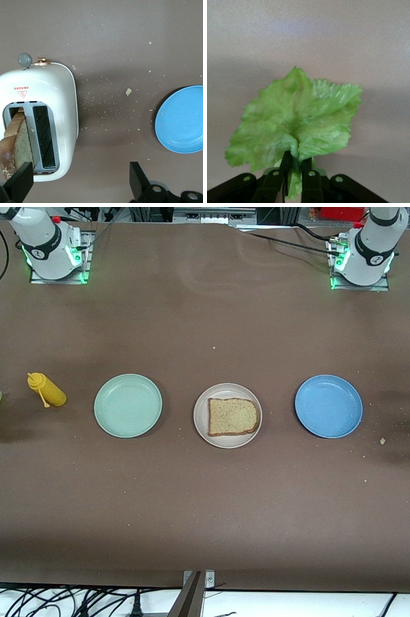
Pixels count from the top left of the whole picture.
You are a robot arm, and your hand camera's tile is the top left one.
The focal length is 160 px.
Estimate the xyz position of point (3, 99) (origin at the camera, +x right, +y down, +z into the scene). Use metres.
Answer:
(-0.163, -0.004, 0.263)

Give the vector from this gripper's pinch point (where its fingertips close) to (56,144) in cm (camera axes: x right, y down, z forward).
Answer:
(-6.2, 1.4, 13.1)

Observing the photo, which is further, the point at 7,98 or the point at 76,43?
the point at 76,43

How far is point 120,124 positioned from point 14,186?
375 millimetres

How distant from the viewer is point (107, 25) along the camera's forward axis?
391 mm

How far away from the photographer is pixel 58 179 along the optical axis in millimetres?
513

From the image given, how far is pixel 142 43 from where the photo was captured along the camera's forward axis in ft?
1.339

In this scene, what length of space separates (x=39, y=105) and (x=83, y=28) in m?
0.224

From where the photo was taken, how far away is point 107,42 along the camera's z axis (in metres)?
0.402

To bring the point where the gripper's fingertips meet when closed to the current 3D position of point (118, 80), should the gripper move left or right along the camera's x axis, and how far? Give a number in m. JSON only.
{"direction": "right", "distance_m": 0.062}

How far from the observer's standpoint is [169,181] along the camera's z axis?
537mm

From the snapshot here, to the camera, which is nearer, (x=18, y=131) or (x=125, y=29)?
(x=18, y=131)

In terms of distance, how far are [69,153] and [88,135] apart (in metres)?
0.161

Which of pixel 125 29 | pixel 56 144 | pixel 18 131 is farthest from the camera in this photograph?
pixel 125 29

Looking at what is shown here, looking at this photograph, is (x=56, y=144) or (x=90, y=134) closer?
(x=56, y=144)

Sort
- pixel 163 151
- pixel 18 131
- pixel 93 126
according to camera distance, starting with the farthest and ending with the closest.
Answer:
pixel 163 151, pixel 93 126, pixel 18 131

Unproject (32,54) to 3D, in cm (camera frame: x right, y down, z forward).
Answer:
(-17.1, -11.7, 39.8)

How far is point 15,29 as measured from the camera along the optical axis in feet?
1.246

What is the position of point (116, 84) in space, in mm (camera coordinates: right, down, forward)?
(40, -45, 433)

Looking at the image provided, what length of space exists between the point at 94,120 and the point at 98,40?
0.210m

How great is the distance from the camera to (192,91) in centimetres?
44.2

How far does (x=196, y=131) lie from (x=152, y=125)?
12.8 cm

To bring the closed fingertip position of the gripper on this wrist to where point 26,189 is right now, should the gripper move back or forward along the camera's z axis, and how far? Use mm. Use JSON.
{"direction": "back", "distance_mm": 30}

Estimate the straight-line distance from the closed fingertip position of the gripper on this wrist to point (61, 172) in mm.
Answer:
177

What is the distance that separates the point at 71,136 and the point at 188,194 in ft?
0.810

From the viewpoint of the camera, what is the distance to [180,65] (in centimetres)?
42.9

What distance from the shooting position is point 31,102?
10.72 inches
